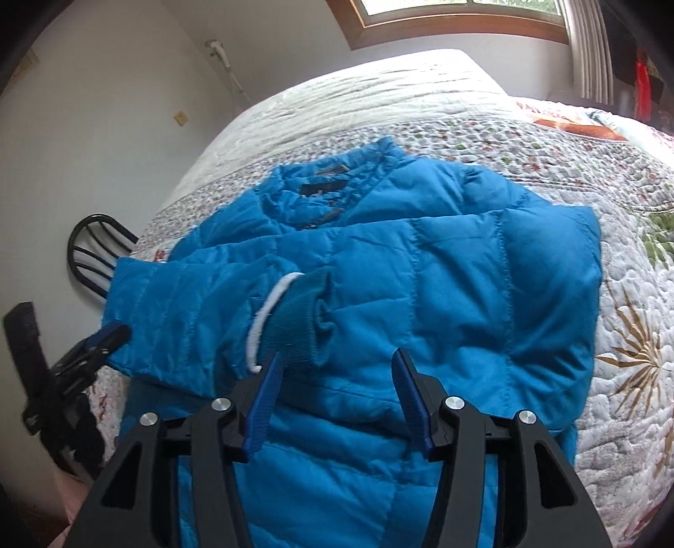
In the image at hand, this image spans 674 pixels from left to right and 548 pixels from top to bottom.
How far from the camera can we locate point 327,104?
50.2 centimetres

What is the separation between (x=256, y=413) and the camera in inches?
2.97

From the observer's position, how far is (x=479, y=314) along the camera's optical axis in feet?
0.44

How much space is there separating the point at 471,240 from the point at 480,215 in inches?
1.06

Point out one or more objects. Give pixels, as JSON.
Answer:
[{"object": "black metal chair", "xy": [97, 253]}]

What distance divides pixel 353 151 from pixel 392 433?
0.31 meters

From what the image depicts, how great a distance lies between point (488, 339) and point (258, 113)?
99.8 cm

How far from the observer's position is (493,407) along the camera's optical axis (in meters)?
0.11

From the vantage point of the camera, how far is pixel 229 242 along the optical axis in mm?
303

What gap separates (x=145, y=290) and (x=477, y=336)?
335mm

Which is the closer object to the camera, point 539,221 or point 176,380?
point 539,221

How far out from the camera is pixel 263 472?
135mm

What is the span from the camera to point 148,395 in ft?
0.74

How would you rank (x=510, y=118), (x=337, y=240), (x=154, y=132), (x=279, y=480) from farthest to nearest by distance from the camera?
(x=154, y=132) → (x=510, y=118) → (x=337, y=240) → (x=279, y=480)

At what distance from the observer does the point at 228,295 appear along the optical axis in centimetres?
20.0

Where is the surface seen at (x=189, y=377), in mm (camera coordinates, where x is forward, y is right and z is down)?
(183, -123, 75)

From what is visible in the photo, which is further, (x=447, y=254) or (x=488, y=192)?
(x=488, y=192)

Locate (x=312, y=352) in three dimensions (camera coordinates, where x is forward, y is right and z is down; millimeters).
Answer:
(151, -14, 39)
